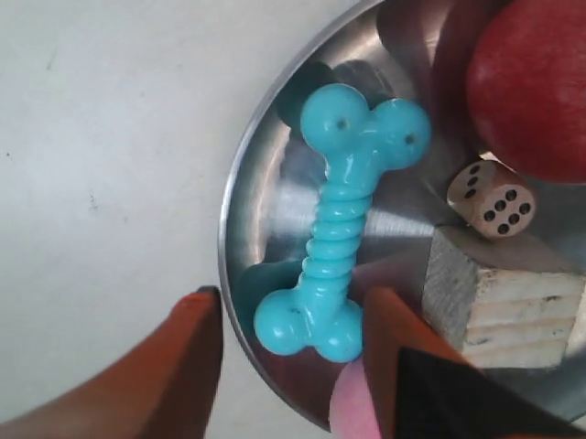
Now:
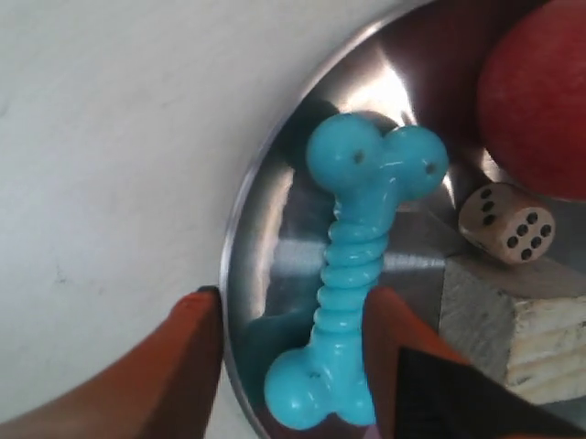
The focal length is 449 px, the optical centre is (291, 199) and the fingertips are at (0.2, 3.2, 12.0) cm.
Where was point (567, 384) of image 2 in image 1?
[527, 353]
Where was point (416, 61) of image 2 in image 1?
[409, 38]
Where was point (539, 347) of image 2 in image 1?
[501, 314]
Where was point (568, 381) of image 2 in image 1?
[529, 350]
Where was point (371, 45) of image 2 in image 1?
[366, 20]
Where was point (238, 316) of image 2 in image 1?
[236, 260]
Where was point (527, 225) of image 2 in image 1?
[506, 201]
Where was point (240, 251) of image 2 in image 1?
[238, 199]
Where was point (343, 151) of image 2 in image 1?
[329, 117]
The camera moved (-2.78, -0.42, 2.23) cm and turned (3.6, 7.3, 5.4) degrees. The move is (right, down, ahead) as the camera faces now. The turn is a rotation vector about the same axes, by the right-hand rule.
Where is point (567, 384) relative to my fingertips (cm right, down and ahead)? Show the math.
Same point in image 1: (527, 353)
Lens distortion: small
Without the rotation = (527, 353) rotated by (-3.6, -7.3, -5.4) degrees = (476, 356)
Parallax in x = 476 - 567 = -91 px
Pixels from centre = 476 - 291 = 185 px
Depth = (focal length * move right - pixels from centre * move ahead) / parallax = (449 * (-2.78) - 185 * 2.23) / (-91) = (-1248.22 - 412.55) / (-91) = -1660.77 / (-91) = 18.3 cm
Right of the camera ≈ 11.1 cm
Down from the camera ≈ 7.4 cm
Offset = (right, down, depth) - fingertips = (11.1, 7.4, 18.3) - (0.2, 3.2, 12.0) = (10.9, 4.2, 6.3) cm
Would the fingertips close on that exact spot? no
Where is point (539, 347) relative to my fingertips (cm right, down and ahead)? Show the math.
Same point in image 1: (501, 314)
Lens distortion: small
Without the rotation = (501, 314) rotated by (-3.6, -7.3, -5.4) degrees = (448, 321)
Parallax in x = 448 - 539 = -91 px
Pixels from centre = 448 - 291 = 157 px
Depth = (focal length * move right - pixels from centre * move ahead) / parallax = (449 * (-2.78) - 157 * 2.23) / (-91) = (-1248.22 - 350.11) / (-91) = -1598.33 / (-91) = 17.6 cm
Right of the camera = (x - centre x) * depth / focal length = (539 - 291) * 17.6 / 449 = 9.7 cm
Down from the camera = (y - centre y) * depth / focal length = (347 - 199) * 17.6 / 449 = 5.8 cm
Offset = (right, down, depth) - fingertips = (9.7, 5.8, 17.6) - (0.2, 3.2, 12.0) = (9.5, 2.6, 5.6) cm
Would the fingertips close on that exact spot? no
